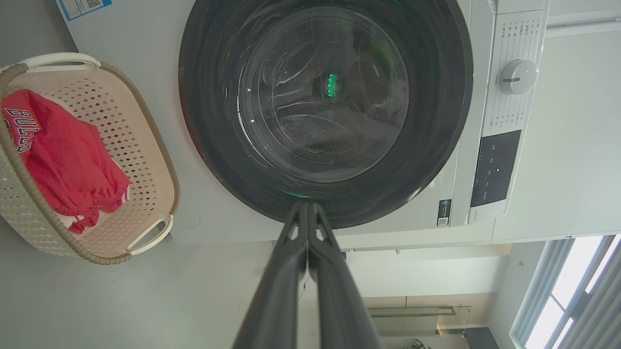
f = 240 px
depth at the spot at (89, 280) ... 16.3 inches
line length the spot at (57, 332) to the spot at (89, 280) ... 3.5 inches
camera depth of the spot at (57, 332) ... 13.8 inches
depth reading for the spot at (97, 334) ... 16.4 inches
